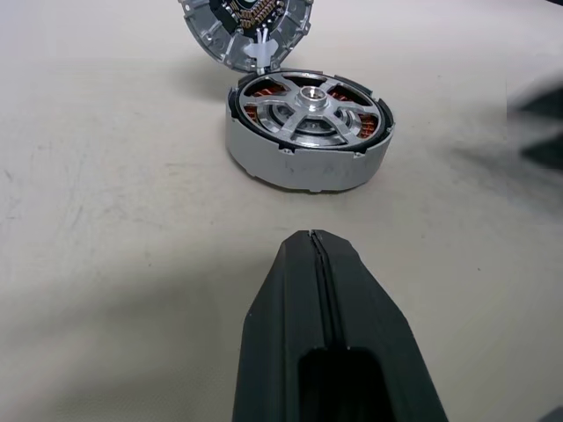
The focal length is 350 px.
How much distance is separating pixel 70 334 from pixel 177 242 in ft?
0.16

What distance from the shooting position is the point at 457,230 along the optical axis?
0.553 feet

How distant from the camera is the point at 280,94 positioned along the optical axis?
20.1 cm

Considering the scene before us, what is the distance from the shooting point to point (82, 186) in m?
0.16

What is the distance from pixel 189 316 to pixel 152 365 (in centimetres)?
1.9

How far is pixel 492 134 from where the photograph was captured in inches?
9.51

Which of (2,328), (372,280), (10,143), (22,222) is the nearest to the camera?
(372,280)

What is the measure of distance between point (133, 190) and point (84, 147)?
0.05m

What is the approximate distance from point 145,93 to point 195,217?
0.396 ft

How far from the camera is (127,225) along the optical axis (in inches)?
5.77

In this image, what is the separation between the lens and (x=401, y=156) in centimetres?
21.1

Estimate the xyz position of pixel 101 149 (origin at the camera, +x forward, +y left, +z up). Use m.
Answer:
(0.181, 0.095, 0.034)

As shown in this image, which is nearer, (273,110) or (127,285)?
(127,285)

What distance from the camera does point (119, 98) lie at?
8.62 inches

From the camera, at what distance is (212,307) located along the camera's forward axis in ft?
0.40

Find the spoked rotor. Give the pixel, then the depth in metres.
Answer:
(309, 101), 0.193 metres

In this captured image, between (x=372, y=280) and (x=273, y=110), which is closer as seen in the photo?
(x=372, y=280)

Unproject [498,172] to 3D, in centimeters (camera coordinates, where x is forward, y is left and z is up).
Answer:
(20.9, -13.2, 2.4)
